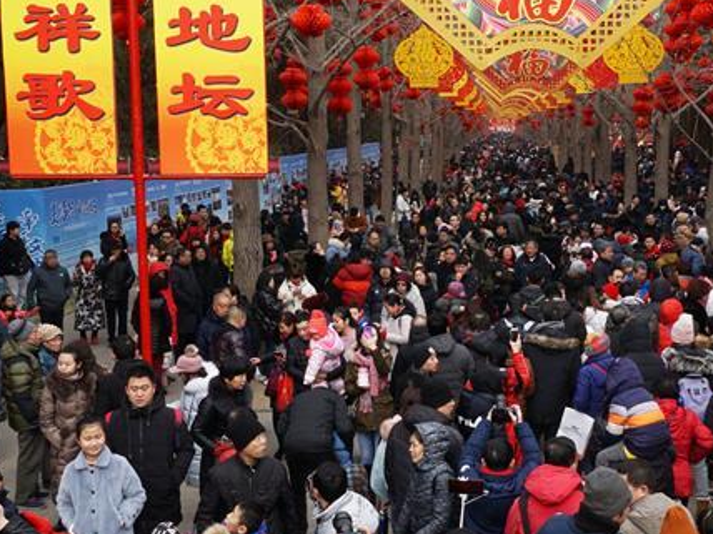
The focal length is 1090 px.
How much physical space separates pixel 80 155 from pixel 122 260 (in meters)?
5.56

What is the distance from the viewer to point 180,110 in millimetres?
8044

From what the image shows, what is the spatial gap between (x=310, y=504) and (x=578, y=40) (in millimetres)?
5746

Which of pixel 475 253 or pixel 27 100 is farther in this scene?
pixel 475 253

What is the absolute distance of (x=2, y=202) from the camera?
61.7 ft

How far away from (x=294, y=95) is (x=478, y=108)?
1081 cm

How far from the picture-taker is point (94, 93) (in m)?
8.07

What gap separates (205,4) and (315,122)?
9616 mm

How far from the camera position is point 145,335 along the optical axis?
9.44 metres

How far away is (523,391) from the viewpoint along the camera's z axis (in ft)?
26.1

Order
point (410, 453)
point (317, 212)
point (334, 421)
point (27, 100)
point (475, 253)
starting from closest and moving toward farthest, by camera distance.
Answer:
point (410, 453) < point (334, 421) < point (27, 100) < point (475, 253) < point (317, 212)

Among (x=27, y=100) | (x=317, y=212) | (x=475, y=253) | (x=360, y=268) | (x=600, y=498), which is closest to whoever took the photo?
(x=600, y=498)

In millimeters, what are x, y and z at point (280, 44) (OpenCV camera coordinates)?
(-1137, -3385, 16666)

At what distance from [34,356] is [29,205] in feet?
36.5

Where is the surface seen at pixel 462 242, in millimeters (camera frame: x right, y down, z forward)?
(1608, -376, 16408)

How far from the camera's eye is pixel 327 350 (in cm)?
793

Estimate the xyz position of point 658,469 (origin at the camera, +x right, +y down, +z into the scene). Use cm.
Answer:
(179, 120, 632)

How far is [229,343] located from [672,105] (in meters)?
13.4

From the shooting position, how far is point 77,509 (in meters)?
5.93

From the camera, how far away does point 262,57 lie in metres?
7.99

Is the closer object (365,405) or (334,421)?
(334,421)

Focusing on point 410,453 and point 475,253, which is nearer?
point 410,453

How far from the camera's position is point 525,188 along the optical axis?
3269cm
